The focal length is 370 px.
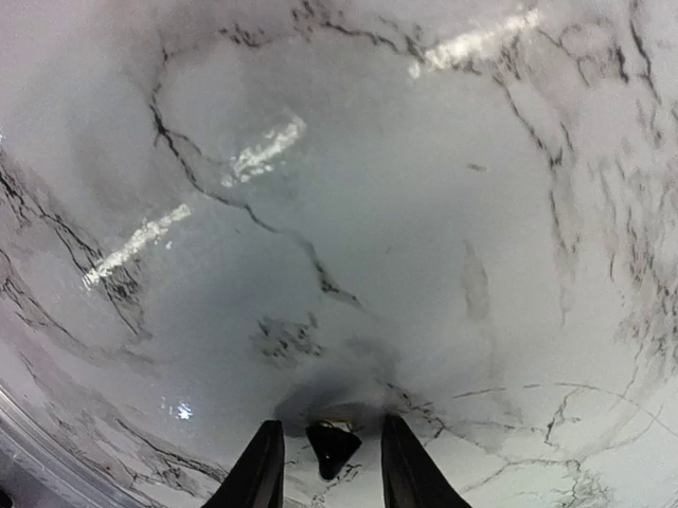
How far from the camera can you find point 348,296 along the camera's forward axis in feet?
0.237

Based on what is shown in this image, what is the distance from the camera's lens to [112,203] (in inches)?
2.58

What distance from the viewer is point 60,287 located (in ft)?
0.255

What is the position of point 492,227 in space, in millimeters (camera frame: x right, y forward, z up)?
(30, 63, 5)

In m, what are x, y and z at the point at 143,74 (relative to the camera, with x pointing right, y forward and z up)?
(-0.033, 0.054, 0.031)

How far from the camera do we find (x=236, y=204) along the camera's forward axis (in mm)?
64

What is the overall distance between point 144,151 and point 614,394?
5.61 inches

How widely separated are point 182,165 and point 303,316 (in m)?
0.039

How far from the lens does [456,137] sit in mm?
56

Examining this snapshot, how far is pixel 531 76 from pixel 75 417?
173 millimetres

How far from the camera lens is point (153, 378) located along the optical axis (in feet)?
0.295

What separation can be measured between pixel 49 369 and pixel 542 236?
0.149 meters

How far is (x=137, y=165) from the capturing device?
0.062 metres

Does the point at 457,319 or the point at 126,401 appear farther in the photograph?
the point at 126,401

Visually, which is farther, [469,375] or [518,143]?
[469,375]

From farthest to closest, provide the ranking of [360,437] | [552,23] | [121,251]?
[360,437], [121,251], [552,23]

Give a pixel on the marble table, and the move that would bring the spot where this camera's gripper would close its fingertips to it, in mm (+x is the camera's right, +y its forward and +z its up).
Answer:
(424, 212), offset (16, -31, 59)

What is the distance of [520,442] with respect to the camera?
0.316 feet
